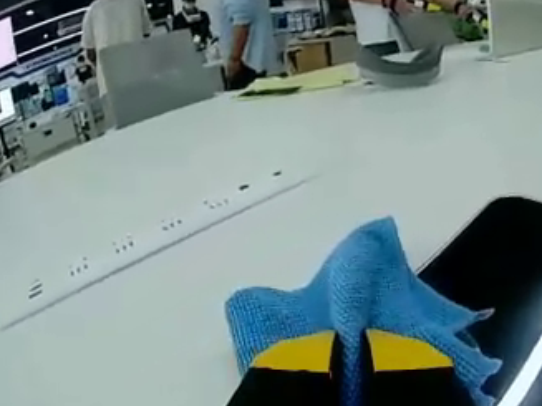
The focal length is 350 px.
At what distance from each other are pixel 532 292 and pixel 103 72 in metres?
1.47

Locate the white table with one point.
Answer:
(42, 353)

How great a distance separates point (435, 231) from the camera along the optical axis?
189mm

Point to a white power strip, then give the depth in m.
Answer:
(150, 237), 0.259 m

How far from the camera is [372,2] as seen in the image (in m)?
1.20

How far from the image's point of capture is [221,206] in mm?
282

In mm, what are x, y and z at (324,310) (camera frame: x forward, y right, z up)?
(126, 19, -40)

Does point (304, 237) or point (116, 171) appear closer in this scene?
point (304, 237)

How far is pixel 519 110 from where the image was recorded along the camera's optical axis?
34.8 centimetres

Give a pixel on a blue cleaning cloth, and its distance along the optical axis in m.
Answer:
(357, 287), 0.128 m

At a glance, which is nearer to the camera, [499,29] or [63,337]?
[63,337]

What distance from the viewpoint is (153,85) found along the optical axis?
135.7 cm

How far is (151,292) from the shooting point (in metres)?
0.20

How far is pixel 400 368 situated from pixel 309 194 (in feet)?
0.64

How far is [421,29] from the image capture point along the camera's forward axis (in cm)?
122.0

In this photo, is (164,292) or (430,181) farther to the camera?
(430,181)

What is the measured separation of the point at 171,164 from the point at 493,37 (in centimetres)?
87.7

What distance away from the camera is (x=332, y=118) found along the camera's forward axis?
0.45 m

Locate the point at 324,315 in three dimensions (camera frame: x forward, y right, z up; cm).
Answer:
(12.4, 1.8, -4.2)

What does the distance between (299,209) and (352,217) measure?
0.04 meters
